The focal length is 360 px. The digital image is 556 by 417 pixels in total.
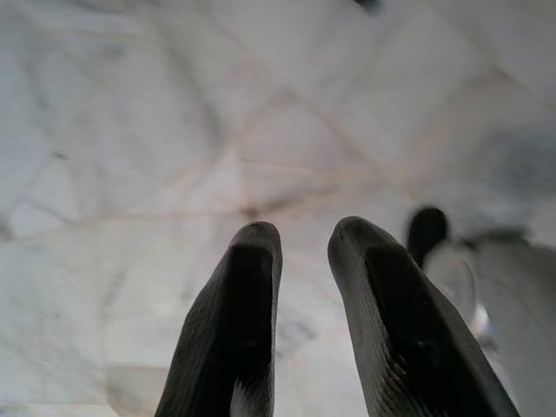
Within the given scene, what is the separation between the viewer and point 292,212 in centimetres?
66.5

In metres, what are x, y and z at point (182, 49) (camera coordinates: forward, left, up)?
(0.774, 0.216, 0.347)

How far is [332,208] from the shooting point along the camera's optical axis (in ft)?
2.125

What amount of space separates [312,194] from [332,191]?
3.7 centimetres

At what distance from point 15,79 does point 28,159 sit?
19.4 centimetres

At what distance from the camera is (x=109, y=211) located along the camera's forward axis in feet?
2.609

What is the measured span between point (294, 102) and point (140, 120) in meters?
0.351

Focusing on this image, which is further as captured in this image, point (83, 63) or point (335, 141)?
point (83, 63)

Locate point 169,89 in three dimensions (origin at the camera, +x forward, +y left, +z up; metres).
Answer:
(0.772, 0.243, 0.258)

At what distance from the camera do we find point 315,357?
658 mm

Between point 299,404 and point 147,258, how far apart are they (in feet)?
1.418

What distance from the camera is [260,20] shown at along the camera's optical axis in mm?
752

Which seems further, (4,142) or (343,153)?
(4,142)

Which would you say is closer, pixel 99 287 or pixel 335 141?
pixel 335 141

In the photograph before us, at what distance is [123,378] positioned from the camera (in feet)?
2.587

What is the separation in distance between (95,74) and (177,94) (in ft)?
0.692

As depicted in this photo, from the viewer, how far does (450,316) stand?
0.208ft

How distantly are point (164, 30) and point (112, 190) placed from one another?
0.375 meters

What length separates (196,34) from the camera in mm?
772

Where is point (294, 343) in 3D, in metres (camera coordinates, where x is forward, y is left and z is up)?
(0.668, -0.026, -0.257)

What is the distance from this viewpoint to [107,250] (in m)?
0.796
